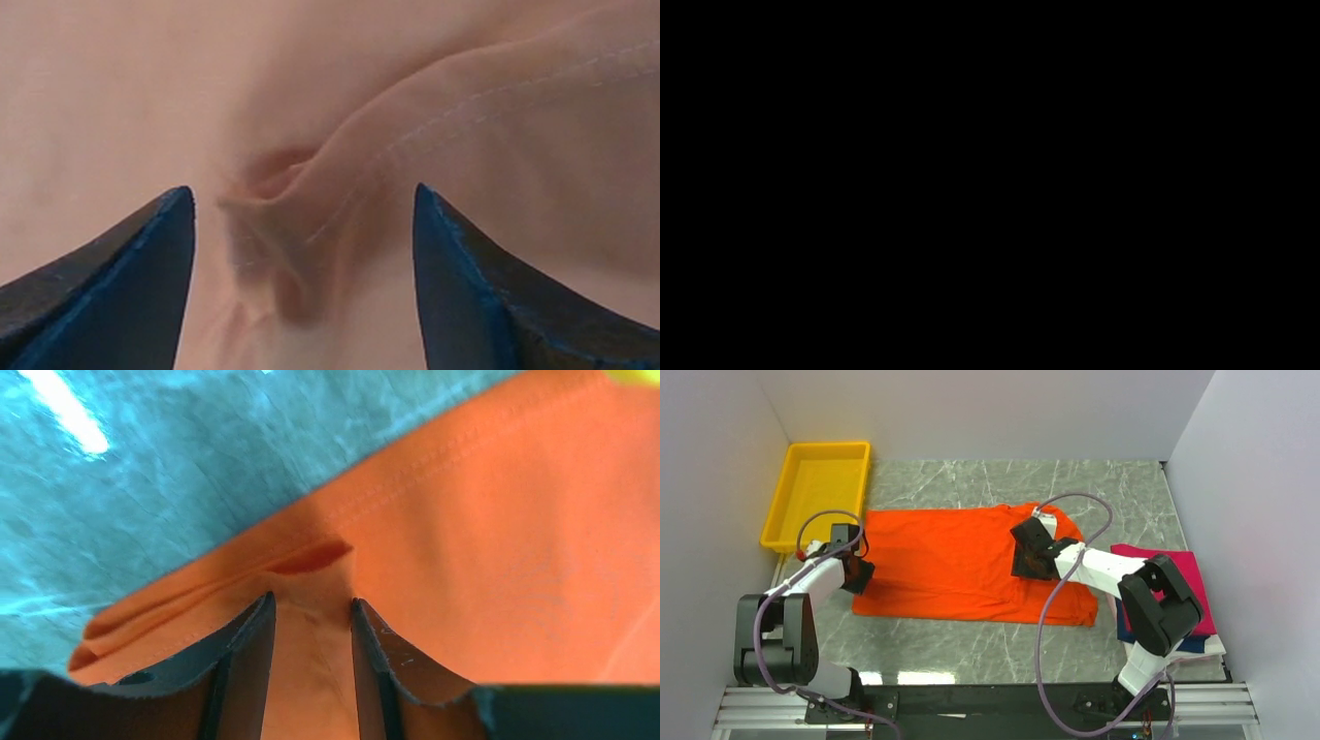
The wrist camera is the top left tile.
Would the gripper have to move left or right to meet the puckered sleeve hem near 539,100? Hmm, right.
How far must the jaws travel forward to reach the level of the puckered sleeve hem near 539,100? 0.9 inches more.
